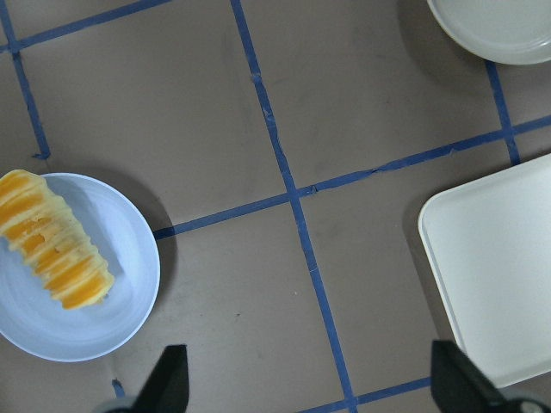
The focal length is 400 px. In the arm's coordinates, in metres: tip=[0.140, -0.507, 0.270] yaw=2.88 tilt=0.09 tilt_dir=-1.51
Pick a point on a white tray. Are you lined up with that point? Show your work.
White tray: at (485, 228)
Going straight down, the gripper lands at: (297, 259)
Gap right in the picture ≈ 0.201 m
Gap up in the picture ≈ 0.032 m
Picture right, in the arm's axes = (cos(yaw), sin(yaw)) = (cos(2.88), sin(2.88)) = (-0.966, 0.259)
Picture up, in the arm's axes = (-sin(yaw), cos(yaw)) = (-0.259, -0.966)
Move = gap right · picture right + gap up · picture up = 0.201 · (-0.966, 0.259) + 0.032 · (-0.259, -0.966) = (-0.202, 0.021) m
New position = tip + move = (0.140, -0.507) + (-0.202, 0.021) = (-0.062, -0.486) m
Length of the move = √((-0.202)² + 0.021²) = 0.203 m
Lined up (within 0.02 m)? 0.203 ≥ 0.02, so no
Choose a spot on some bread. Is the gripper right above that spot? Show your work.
Bread: at (39, 224)
Going straight down, the gripper lands at: (297, 259)
Gap right in the picture ≈ -0.248 m
Gap up in the picture ≈ 0.044 m
Picture right, in the arm's axes = (cos(yaw), sin(yaw)) = (cos(2.88), sin(2.88)) = (-0.966, 0.259)
Picture up, in the arm's axes = (-sin(yaw), cos(yaw)) = (-0.259, -0.966)
Move = gap right · picture right + gap up · picture up = -0.248 · (-0.966, 0.259) + 0.044 · (-0.259, -0.966) = (0.228, -0.107) m
New position = tip + move = (0.140, -0.507) + (0.228, -0.107) = (0.368, -0.614) m
Length of the move = √(0.228² + (-0.107)²) = 0.252 m
Lined up (within 0.02 m)? 0.252 ≥ 0.02, so no
